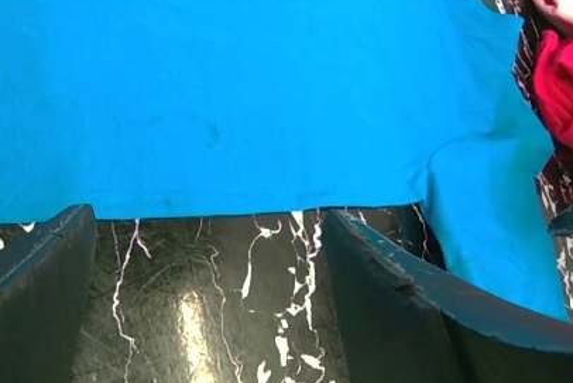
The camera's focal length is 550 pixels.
> The blue cloth at pixel (144, 14), left of the hand or right of it?
left
> Tell me how much farther the gripper must advance to line up with the blue cloth at pixel (144, 14).
roughly 168 millimeters
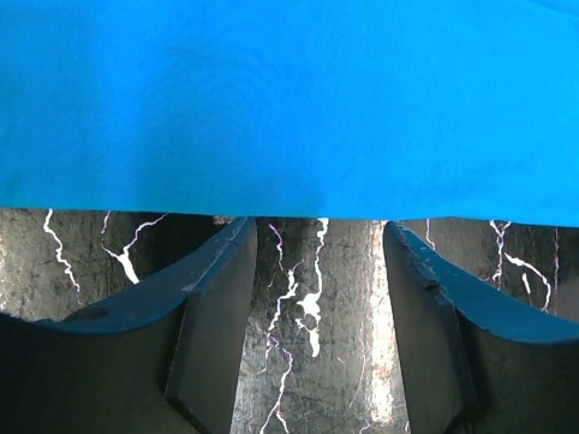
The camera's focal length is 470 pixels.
> Tell me how much farther the gripper must advance to line up with the blue cloth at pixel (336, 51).
roughly 90 millimeters
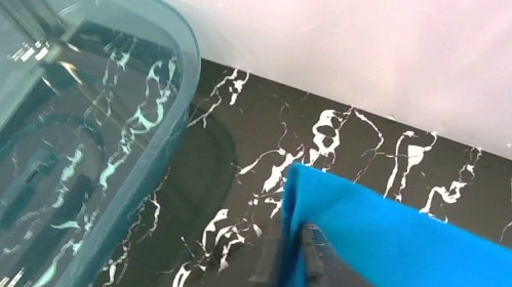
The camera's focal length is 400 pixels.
> Tell me how much farther the gripper must advance to line up with the blue cloth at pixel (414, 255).
roughly 9 millimeters
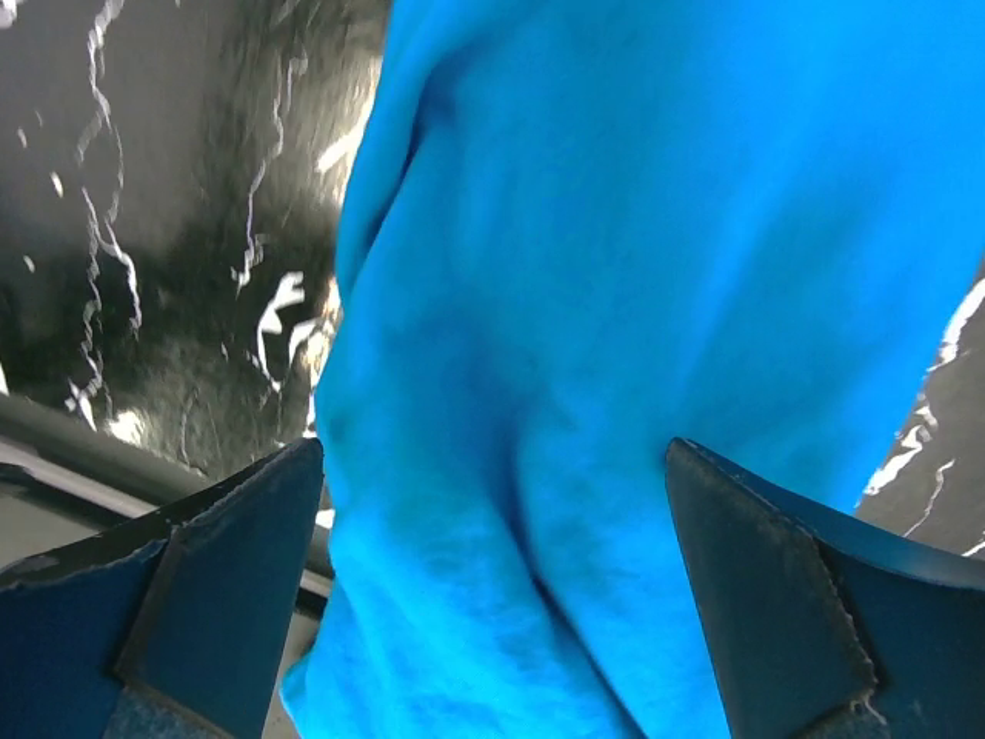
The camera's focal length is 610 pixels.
> Tell me how much farther the gripper must advance to line up with the blue cloth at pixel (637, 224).
roughly 32 millimeters
